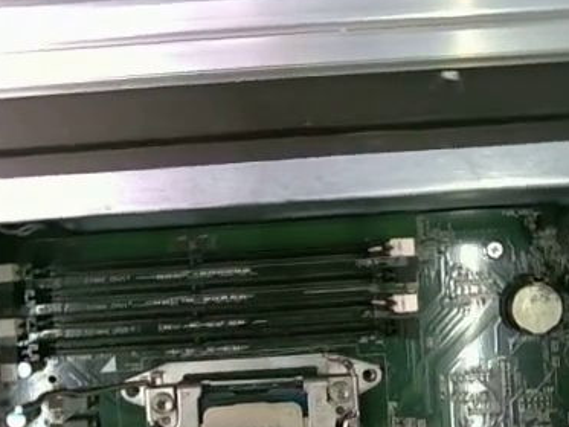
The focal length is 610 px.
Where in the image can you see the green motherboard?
(488, 392)

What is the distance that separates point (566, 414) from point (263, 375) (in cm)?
12.4

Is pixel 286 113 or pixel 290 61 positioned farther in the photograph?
pixel 290 61

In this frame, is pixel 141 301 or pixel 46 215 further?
pixel 141 301

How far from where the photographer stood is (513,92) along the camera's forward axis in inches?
3.66

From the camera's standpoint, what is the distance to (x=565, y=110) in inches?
3.66

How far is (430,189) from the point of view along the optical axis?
92 millimetres

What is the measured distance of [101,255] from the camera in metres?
0.238

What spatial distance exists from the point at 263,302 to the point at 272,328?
0.011 m

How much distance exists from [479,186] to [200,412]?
0.559 feet

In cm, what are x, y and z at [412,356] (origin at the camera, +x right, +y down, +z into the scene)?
(5.1, 5.7, 24.1)

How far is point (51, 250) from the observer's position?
0.237 meters

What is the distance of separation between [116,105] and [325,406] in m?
0.171

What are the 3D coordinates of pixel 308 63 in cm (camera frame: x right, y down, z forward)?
(1.0, -6.4, 26.9)

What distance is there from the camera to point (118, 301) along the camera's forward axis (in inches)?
9.28

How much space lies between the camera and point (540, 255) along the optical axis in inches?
9.73

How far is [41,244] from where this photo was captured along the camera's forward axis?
0.237 metres

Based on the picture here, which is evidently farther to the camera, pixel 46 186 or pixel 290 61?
pixel 290 61
